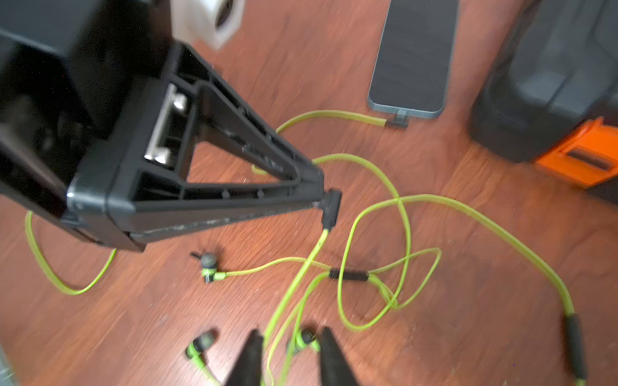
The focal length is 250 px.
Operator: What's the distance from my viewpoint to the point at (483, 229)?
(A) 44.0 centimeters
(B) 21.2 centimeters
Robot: (B) 21.2 centimeters
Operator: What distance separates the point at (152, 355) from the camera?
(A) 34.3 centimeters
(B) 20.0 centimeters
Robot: (B) 20.0 centimeters
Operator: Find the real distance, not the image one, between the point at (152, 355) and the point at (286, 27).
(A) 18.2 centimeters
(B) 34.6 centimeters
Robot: (B) 34.6 centimeters
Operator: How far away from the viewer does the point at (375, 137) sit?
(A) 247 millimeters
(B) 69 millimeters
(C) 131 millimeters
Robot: (A) 247 millimeters
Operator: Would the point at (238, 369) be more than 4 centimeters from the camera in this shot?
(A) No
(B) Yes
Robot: (B) Yes
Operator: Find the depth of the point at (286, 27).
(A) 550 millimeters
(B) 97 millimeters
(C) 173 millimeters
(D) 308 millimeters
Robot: (D) 308 millimeters
